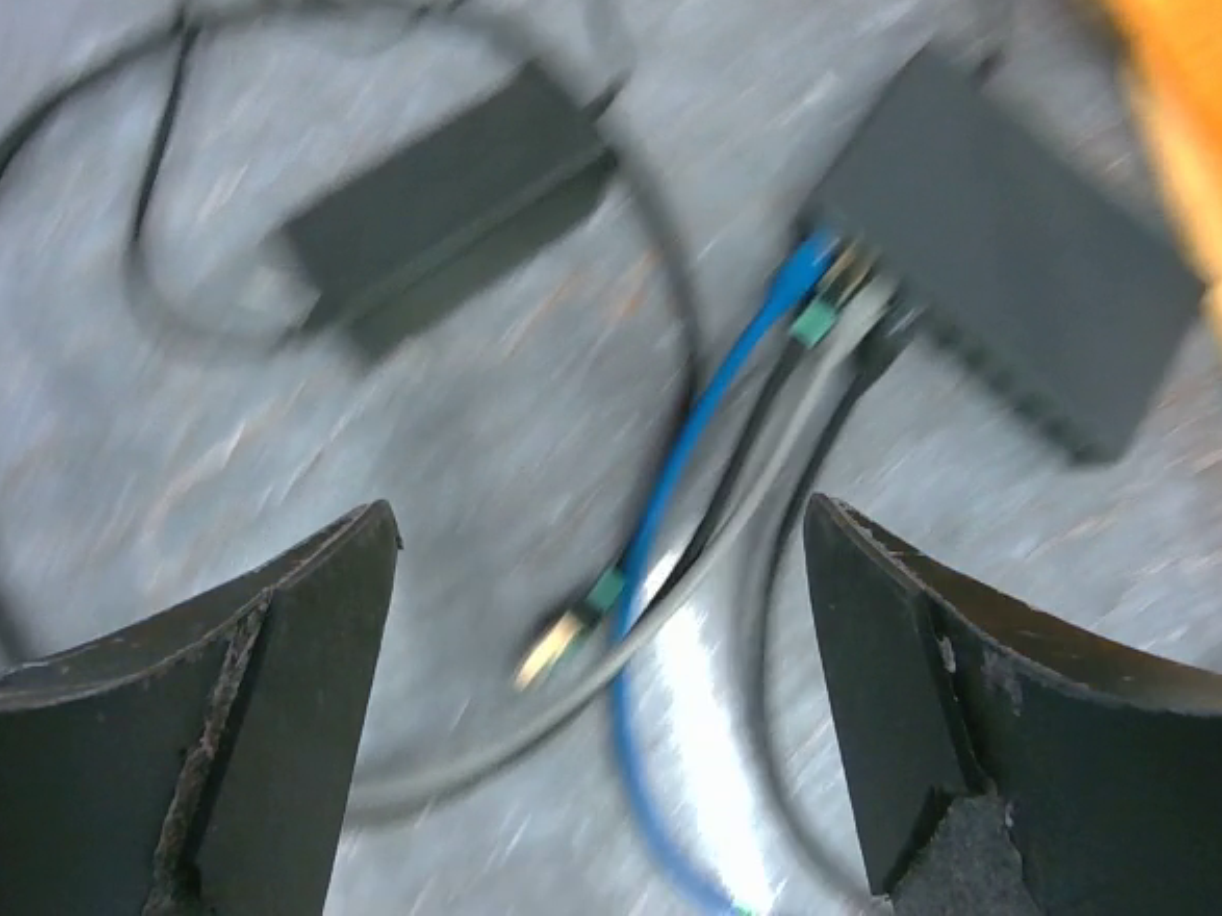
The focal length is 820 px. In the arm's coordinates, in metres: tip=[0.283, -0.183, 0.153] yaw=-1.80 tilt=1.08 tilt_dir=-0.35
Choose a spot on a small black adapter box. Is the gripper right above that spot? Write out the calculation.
Small black adapter box: pixel (1035, 271)
Going straight down, the gripper lands at: (521, 548)
Error right in the image ≈ 0.196 m
Error up in the image ≈ 0.105 m
Image right, in the arm's axes = (cos(yaw), sin(yaw)) = (cos(-1.80), sin(-1.80)) = (-0.227, -0.974)
Image up, in the arm's axes = (-sin(yaw), cos(yaw)) = (0.974, -0.227)
Move = error right * image right + error up * image up = 0.196 * (-0.227, -0.974) + 0.105 * (0.974, -0.227) = (0.058, -0.215) m
Target = tip + move = (0.283, -0.183) + (0.058, -0.215) = (0.341, -0.398) m
Distance to move = sqrt(0.058^2 + (-0.215)^2) = 0.223 m
Lined up (within 0.02 m)? 0.223 >= 0.02, so no
